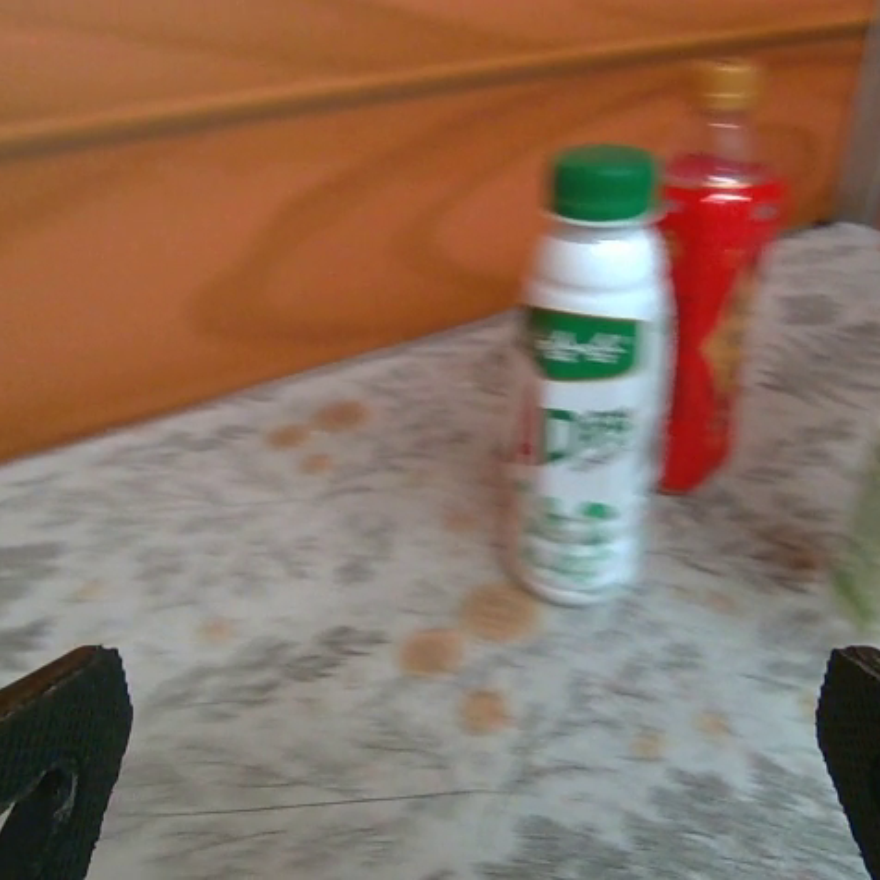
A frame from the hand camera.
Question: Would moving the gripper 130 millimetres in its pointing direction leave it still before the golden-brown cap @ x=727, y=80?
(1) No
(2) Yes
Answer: (2) Yes

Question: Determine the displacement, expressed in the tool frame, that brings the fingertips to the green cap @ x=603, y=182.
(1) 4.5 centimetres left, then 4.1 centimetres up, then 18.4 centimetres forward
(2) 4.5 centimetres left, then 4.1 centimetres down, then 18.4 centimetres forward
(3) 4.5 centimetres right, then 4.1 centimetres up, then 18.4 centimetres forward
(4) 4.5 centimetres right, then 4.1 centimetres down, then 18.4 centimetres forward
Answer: (3) 4.5 centimetres right, then 4.1 centimetres up, then 18.4 centimetres forward

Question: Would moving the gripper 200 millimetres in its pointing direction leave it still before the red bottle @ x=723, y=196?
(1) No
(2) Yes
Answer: (2) Yes

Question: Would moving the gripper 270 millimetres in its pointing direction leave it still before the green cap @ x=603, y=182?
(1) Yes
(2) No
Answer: (2) No

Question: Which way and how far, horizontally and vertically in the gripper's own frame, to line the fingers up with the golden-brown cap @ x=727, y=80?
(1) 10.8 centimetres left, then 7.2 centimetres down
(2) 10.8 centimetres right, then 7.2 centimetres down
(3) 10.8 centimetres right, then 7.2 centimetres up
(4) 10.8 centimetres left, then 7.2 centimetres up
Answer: (3) 10.8 centimetres right, then 7.2 centimetres up

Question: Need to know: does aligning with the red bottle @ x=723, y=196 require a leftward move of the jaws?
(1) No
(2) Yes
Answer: (1) No

